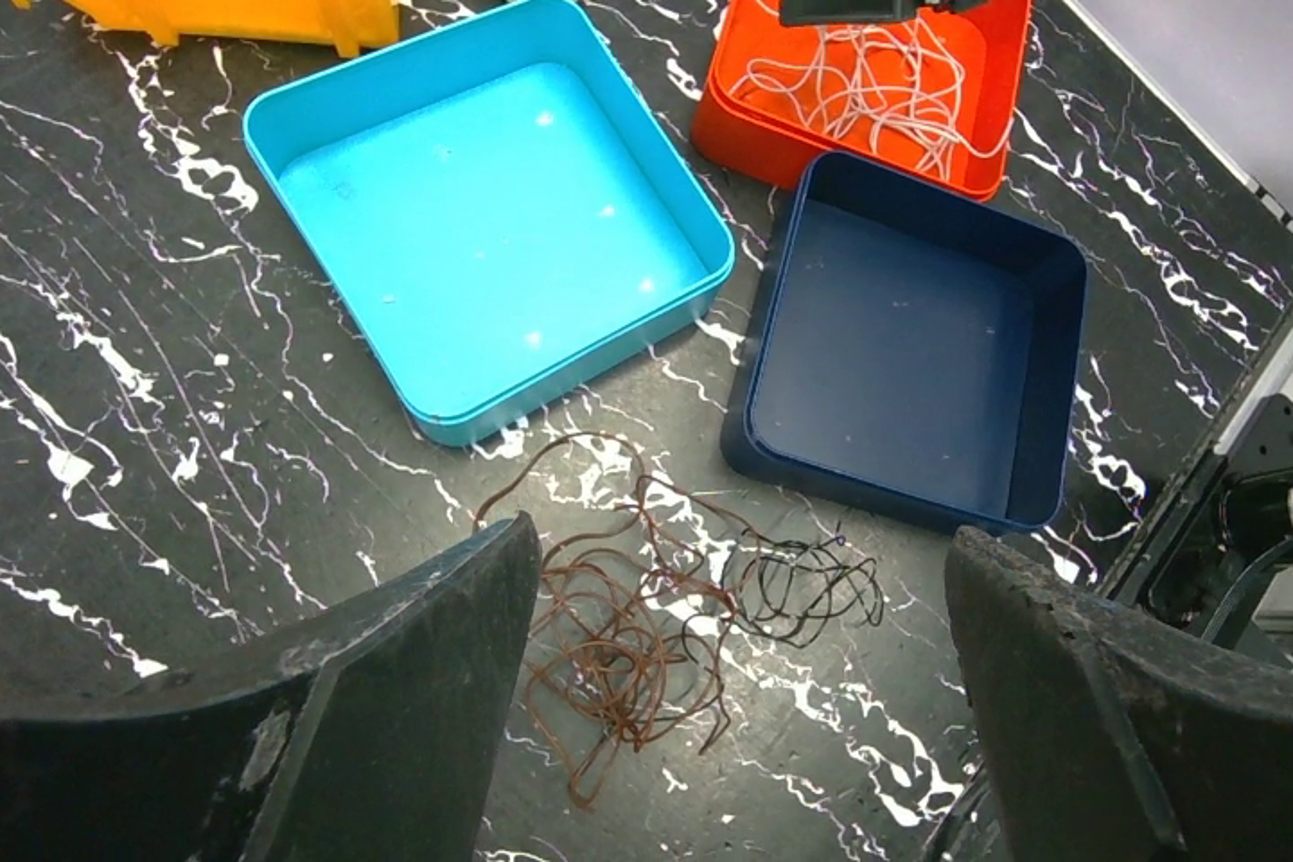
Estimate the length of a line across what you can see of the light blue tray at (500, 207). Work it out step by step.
Physical size ≈ 19.0 cm
Opposite edges: (339, 292), (644, 106)
Apparent size = sqrt((644 - 339)^2 + (292 - 106)^2) = 357 px
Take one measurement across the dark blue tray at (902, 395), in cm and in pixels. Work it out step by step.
Physical size ≈ 19.4 cm
Opposite edges: (755, 305), (1073, 389)
Apparent size = sqrt((1073 - 755)^2 + (389 - 305)^2) = 329 px
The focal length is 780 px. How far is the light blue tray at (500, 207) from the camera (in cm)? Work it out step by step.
Depth = focal length * physical size / apparent size = 780 * 19.0 / 357 = 41.5 cm
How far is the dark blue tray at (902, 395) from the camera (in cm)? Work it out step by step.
Depth = focal length * physical size / apparent size = 780 * 19.4 / 329 = 46.0 cm
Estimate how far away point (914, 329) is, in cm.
48.7
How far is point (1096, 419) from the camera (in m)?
0.513
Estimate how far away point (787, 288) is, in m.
0.470
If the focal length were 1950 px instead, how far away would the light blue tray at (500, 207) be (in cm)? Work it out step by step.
Depth = focal length * physical size / apparent size = 1950 * 19.0 / 357 = 103.8 cm
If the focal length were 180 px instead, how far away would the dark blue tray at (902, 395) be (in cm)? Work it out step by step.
Depth = focal length * physical size / apparent size = 180 * 19.4 / 329 = 10.6 cm
